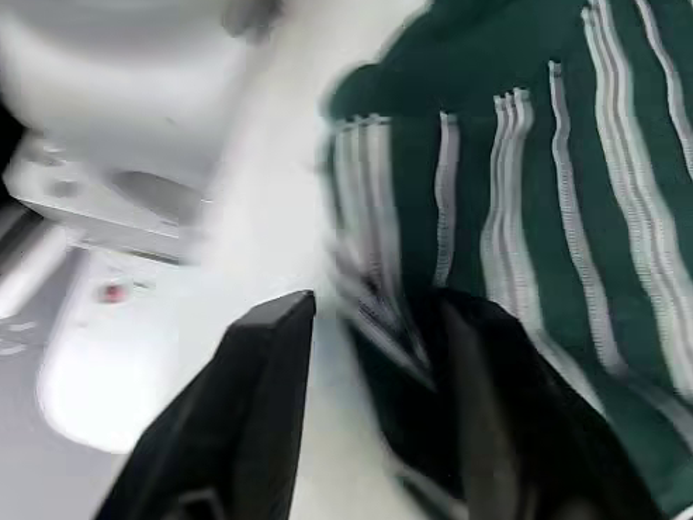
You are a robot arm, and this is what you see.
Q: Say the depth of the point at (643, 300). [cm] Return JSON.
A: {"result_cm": 9.5}
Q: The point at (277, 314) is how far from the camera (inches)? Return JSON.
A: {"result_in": 3.1}
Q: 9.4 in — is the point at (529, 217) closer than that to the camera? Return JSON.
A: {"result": true}
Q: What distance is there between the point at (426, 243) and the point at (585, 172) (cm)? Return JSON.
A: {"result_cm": 4.8}
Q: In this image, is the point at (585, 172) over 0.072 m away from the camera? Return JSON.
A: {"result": true}
